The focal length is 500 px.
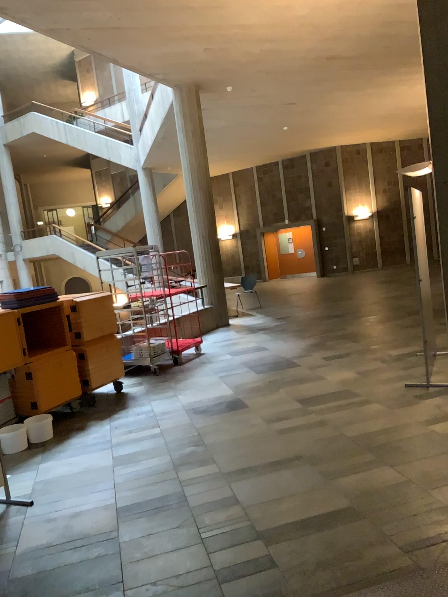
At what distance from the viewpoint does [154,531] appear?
2.93 meters

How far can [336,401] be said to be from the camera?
15.4 feet

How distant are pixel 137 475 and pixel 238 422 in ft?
3.67

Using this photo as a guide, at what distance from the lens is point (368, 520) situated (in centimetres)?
275

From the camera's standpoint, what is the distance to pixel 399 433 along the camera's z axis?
3799 mm

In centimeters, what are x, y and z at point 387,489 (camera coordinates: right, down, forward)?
(99, 117, 303)

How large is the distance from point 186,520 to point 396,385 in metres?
2.70

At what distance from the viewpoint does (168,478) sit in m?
3.58

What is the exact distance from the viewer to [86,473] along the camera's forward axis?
385 cm

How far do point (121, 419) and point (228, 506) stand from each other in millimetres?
2124

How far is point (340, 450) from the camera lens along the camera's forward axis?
3.67 meters

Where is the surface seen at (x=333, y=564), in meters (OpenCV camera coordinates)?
(0.53, 1.31, 2.44)

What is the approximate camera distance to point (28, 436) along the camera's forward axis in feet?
14.7

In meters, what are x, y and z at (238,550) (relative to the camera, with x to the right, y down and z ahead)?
(0.07, 1.35, 2.66)

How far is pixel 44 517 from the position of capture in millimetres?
3254
